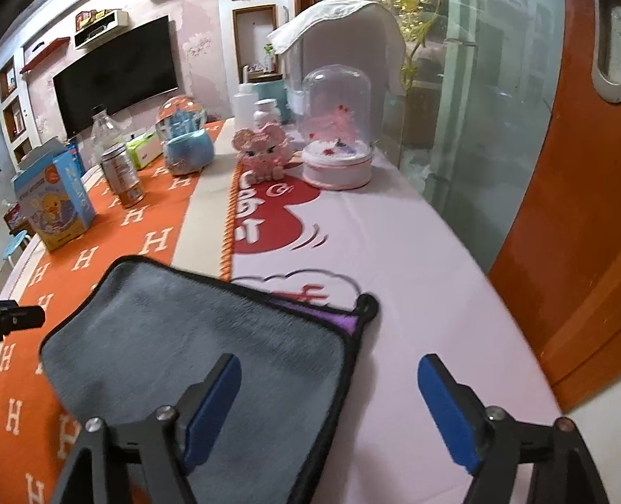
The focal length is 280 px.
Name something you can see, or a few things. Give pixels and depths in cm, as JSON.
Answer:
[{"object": "white cloth", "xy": [372, 243], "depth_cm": 29.4}]

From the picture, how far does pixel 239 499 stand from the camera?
0.112 m

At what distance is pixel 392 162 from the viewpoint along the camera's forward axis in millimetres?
504

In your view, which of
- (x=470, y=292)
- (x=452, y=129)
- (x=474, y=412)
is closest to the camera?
(x=474, y=412)

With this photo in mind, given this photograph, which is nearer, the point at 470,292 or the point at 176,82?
the point at 470,292

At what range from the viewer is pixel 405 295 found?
23.8 centimetres

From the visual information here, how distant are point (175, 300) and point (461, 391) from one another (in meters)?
0.243

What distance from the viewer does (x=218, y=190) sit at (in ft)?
1.334

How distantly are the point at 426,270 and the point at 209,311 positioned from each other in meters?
0.212

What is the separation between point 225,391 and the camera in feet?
0.297

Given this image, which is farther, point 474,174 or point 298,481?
point 474,174

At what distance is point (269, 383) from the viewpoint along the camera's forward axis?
17.5cm

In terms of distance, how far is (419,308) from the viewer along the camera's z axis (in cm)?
22.6

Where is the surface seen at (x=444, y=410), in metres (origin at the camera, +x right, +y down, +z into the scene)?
(0.046, 0.054, 0.075)

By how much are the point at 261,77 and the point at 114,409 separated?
27.77 inches

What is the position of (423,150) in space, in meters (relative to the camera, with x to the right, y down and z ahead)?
(0.244, -0.232, 0.543)

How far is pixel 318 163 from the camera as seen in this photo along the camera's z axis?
36.5 centimetres

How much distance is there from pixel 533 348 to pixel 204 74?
2227 mm
